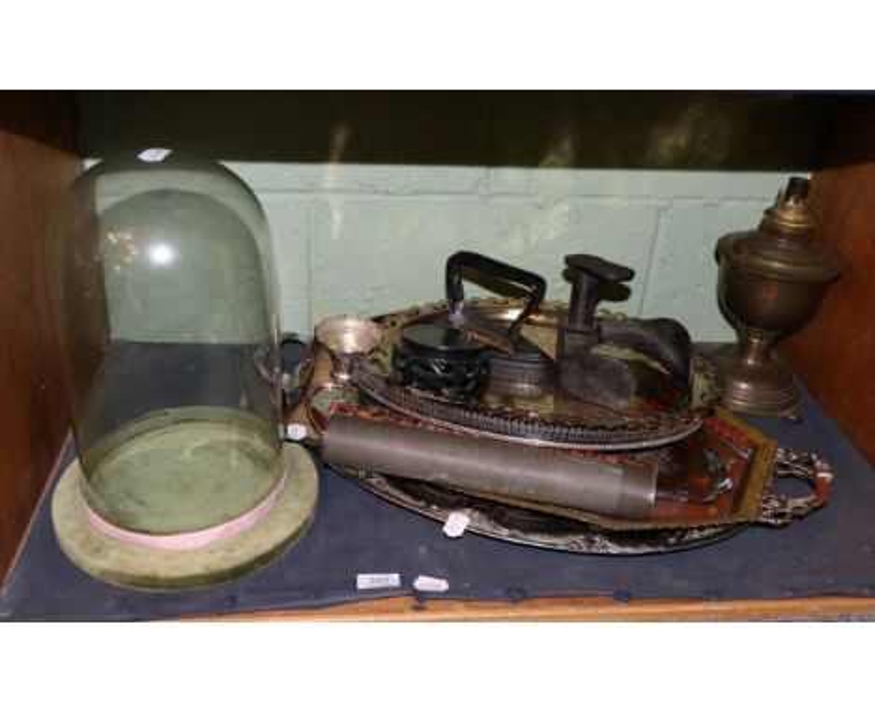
Q: In this image, is the metal cylinder narrower than 7 centimeters?
A: yes
Q: Please determine how far apart the ornate silver tray at (541, 400) and the metal cylinder at (490, 468) are.
A: 17 centimeters
Q: Next: overall length of the metal cylinder.
A: 35 centimeters
